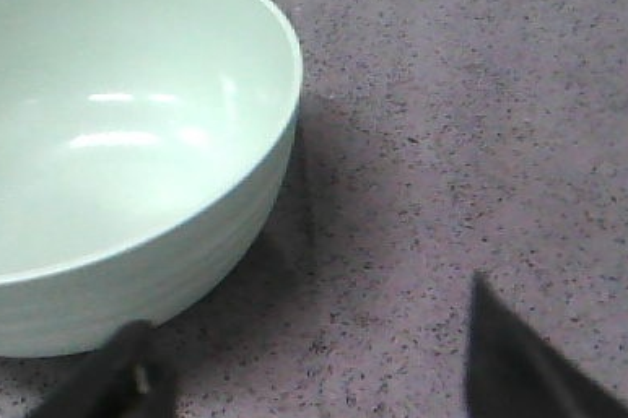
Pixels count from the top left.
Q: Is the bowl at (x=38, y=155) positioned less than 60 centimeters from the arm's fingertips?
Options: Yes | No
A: Yes
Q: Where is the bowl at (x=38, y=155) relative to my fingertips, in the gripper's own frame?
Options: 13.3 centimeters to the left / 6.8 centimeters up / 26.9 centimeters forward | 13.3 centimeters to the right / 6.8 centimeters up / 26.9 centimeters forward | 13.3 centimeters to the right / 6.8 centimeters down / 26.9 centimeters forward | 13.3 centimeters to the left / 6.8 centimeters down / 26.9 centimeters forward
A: 13.3 centimeters to the left / 6.8 centimeters down / 26.9 centimeters forward
